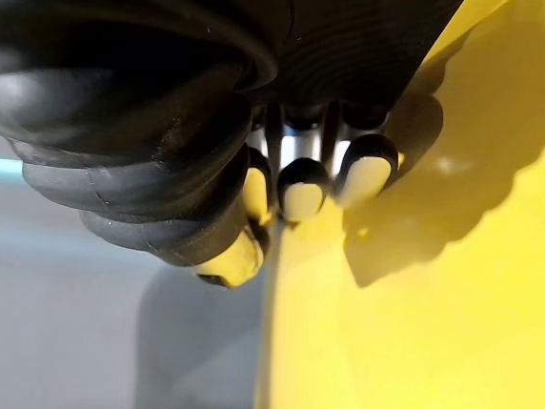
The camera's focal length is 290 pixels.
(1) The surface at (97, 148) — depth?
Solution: Approximately 0.051 m.
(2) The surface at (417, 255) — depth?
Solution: Approximately 0.092 m.
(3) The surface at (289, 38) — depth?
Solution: Approximately 0.068 m.
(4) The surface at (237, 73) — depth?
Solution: Approximately 0.061 m.
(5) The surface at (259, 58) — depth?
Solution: Approximately 0.062 m.
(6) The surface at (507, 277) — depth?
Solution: Approximately 0.070 m.
